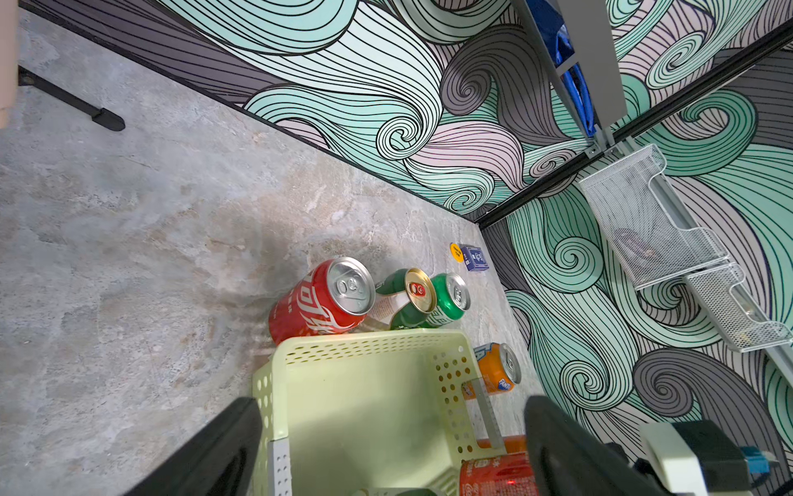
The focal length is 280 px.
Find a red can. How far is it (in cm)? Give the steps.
Pixel: (328, 302)
Edges: (299, 282), (345, 332)
Size in pixels = sqrt((345 - 299)**2 + (332 - 282)**2) = 68 px
Actual size ~ 6.1 cm
Depth = focal length * actual size / size in pixels = 280 * 6.1 / 68 = 25.1 cm
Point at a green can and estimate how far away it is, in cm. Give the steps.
Pixel: (450, 286)
Edges: (445, 324), (454, 273)
Size in pixels = sqrt((454 - 445)**2 + (324 - 273)**2) = 52 px
Actual size ~ 6.8 cm
Depth = focal length * actual size / size in pixels = 280 * 6.8 / 52 = 36.6 cm
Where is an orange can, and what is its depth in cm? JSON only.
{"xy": [497, 358], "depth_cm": 38.8}
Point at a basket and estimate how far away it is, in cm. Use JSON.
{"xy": [362, 404], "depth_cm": 33.5}
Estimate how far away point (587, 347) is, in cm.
72.7
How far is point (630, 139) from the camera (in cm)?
68.1
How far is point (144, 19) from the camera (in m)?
0.329
